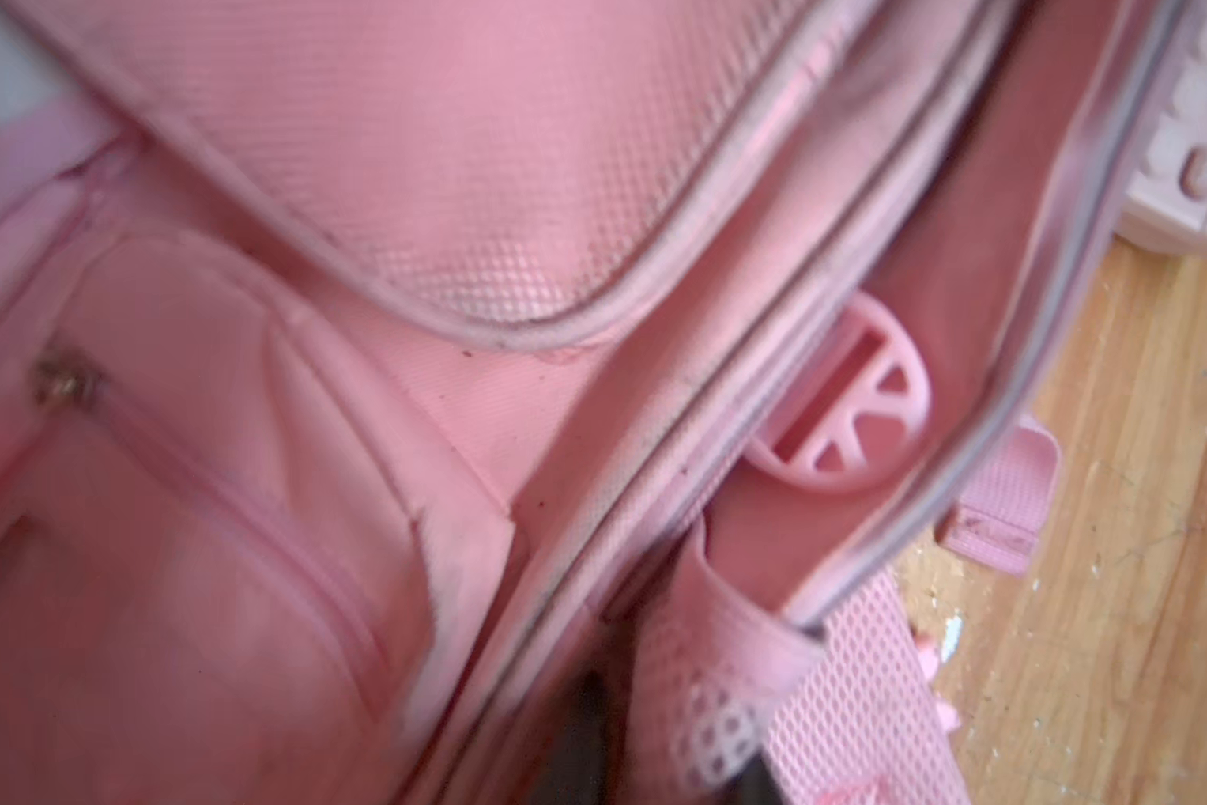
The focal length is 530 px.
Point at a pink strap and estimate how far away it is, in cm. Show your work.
Position in the image: (991, 523)
Edges: (976, 560), (1037, 421)
Size in the image = √((1037 - 976)² + (560 - 421)²) = 152 px
Real size ≈ 4.8 cm
Depth = focal length × real size / size in the image = 530 × 4.8 / 152 = 16.7 cm
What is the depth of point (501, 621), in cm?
8.9
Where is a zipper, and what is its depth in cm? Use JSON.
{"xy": [74, 388], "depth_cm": 9.1}
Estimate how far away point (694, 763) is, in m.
0.069
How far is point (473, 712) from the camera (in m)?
0.089
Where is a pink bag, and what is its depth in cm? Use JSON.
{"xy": [696, 134], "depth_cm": 6.5}
